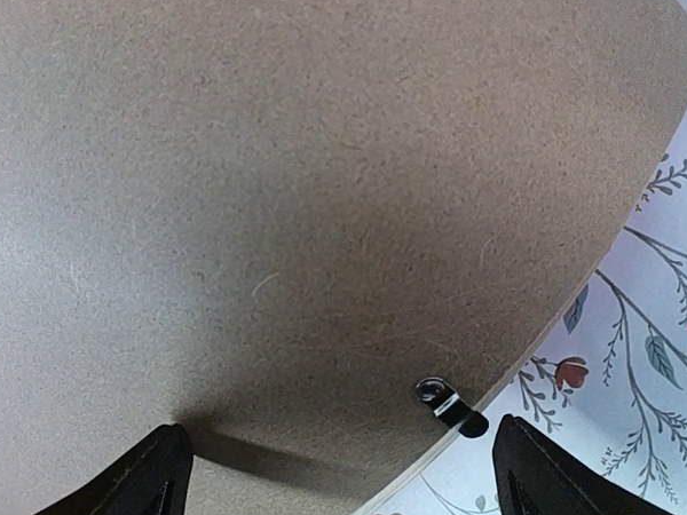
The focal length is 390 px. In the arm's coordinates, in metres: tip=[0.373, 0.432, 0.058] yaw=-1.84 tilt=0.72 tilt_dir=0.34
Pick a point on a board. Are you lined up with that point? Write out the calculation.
Board: at (310, 182)
Where the gripper would land, going straight down: (340, 447)
Offset right in the image ~ 0.009 m (measured parallel to the ground, though from here the point appears left of the landing spot)
Offset up in the image ~ 0.062 m
Image right, in the arm's axes = (cos(yaw), sin(yaw)) = (cos(-1.84), sin(-1.84)) = (-0.266, -0.964)
Image up, in the arm's axes = (-sin(yaw), cos(yaw)) = (0.964, -0.266)
Move = offset right * image right + offset up * image up = 0.009 * (-0.266, -0.964) + 0.062 * (0.964, -0.266) = (0.057, -0.025) m
New position = tip + move = (0.373, 0.432) + (0.057, -0.025) = (0.430, 0.407) m
Length of the move = sqrt(0.057**2 + (-0.025)**2) = 0.062 m
Lined up (within 0.02 m)? 0.062 >= 0.02, so no
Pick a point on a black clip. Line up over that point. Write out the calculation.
Black clip: at (448, 405)
Where the gripper would land, going straight down: (340, 447)
Offset right in the image ~ 0.028 m
Offset up in the image ~ 0.014 m
Image right, in the arm's axes = (cos(yaw), sin(yaw)) = (cos(-1.84), sin(-1.84)) = (-0.266, -0.964)
Image up, in the arm's axes = (-sin(yaw), cos(yaw)) = (0.964, -0.266)
Move = offset right * image right + offset up * image up = 0.028 * (-0.266, -0.964) + 0.014 * (0.964, -0.266) = (0.006, -0.031) m
New position = tip + move = (0.373, 0.432) + (0.006, -0.031) = (0.379, 0.401) m
Length of the move = sqrt(0.006**2 + (-0.031)**2) = 0.032 m
Lined up before the move (within 0.02 m)? 0.032 >= 0.02, so no
